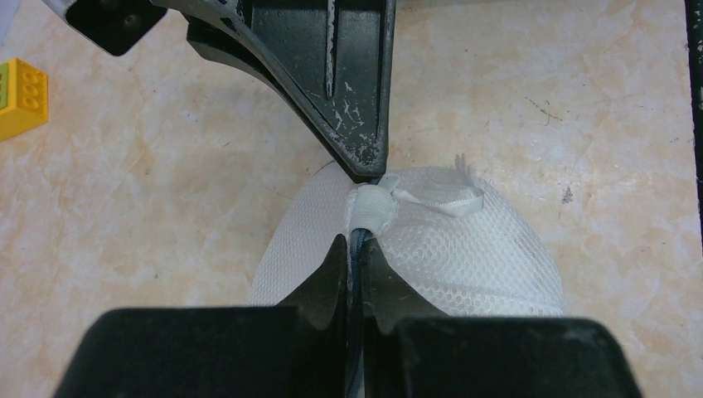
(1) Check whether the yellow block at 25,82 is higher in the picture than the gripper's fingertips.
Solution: Yes.
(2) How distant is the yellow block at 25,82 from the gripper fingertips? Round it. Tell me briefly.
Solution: Approximately 44cm.
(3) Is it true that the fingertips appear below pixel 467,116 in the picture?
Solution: Yes.
